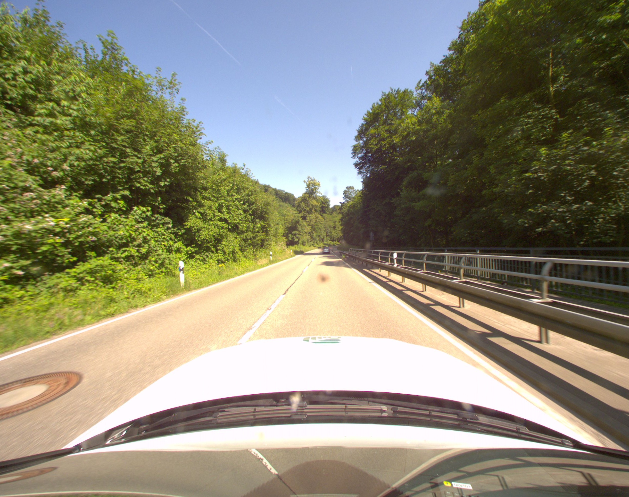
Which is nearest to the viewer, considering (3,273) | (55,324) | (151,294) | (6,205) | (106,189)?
(55,324)

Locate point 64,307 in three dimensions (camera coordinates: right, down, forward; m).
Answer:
(-5.83, 1.35, 5.39)

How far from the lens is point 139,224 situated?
9188 mm

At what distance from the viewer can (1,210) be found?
17.2 feet

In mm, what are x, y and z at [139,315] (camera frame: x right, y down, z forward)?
(-4300, 1611, 5644)

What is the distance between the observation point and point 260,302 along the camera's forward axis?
669 centimetres

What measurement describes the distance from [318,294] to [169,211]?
905cm

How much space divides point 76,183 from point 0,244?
3.43 meters

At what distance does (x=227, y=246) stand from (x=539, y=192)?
644 inches

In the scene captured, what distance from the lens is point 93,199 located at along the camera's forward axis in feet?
26.0

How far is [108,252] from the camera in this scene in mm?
8170

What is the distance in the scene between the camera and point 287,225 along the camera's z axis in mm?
64160

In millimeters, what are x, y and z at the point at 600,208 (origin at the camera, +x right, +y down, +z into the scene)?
(10277, -1402, 8572)

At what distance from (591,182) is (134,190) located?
18.7 m

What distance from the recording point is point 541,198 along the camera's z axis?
966cm

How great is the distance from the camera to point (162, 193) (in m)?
10.8

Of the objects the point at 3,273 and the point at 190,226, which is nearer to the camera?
the point at 3,273

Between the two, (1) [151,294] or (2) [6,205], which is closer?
(2) [6,205]

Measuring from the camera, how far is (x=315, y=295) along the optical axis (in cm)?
755

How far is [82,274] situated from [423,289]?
978 cm

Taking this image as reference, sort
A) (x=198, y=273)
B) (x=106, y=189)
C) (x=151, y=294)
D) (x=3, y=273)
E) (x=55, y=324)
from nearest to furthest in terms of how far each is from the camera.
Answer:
(x=55, y=324), (x=3, y=273), (x=151, y=294), (x=106, y=189), (x=198, y=273)

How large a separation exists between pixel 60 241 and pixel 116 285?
1924 millimetres

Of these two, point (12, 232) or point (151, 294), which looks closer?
point (12, 232)
